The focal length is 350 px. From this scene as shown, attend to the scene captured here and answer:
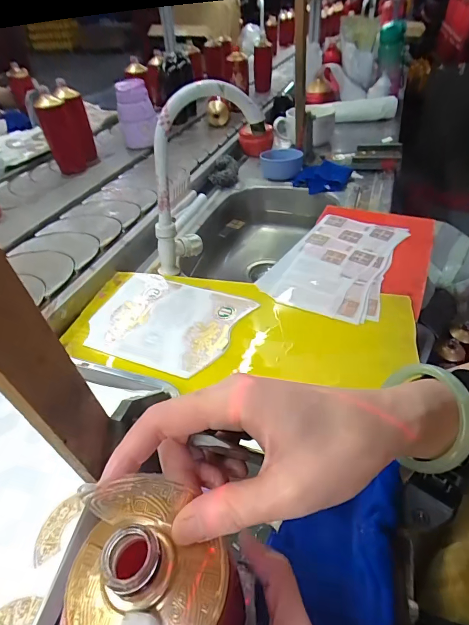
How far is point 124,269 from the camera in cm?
67.5

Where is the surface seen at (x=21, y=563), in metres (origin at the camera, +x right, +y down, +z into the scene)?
(-0.197, 0.232, 0.327)

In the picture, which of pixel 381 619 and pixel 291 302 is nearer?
pixel 381 619

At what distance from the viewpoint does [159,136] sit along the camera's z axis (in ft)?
1.70

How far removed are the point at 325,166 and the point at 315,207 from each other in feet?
0.36

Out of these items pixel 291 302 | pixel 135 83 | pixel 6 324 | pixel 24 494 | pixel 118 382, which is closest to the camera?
pixel 6 324

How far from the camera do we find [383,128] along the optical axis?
1.38 m

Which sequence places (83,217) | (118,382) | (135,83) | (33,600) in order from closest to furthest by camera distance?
(33,600) < (118,382) < (83,217) < (135,83)

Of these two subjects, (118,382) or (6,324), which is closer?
(6,324)

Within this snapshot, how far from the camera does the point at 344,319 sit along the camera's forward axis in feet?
1.68

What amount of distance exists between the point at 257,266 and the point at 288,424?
2.242ft

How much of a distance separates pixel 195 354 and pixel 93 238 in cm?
39.5

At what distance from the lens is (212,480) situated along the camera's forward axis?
0.19 m

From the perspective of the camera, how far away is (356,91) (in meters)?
1.88

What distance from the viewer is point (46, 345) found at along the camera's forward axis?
0.710ft

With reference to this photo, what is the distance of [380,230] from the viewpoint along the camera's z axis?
2.241ft

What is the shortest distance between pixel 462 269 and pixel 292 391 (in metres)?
1.05

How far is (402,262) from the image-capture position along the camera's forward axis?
613mm

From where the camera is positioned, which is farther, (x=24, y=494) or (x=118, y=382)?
(x=118, y=382)

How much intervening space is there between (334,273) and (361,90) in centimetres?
186.1

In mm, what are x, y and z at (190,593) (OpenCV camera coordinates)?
(-20, 127, 160)

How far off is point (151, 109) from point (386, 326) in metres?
0.91

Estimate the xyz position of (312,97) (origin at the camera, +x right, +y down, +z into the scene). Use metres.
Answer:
(0.292, -0.801, 1.314)
